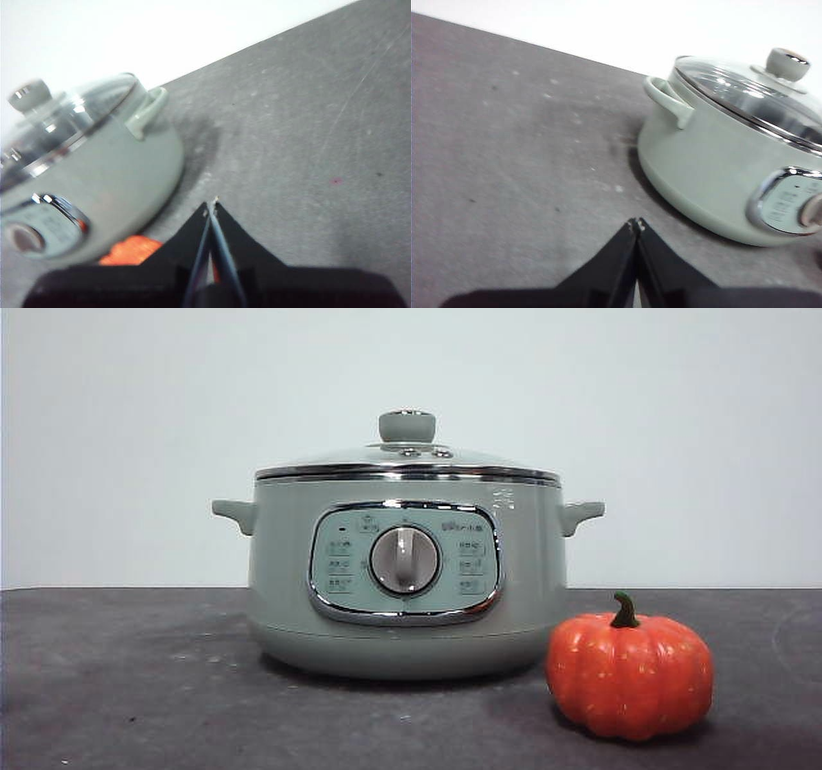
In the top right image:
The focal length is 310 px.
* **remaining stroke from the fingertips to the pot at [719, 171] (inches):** 6.6
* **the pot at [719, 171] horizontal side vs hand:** right
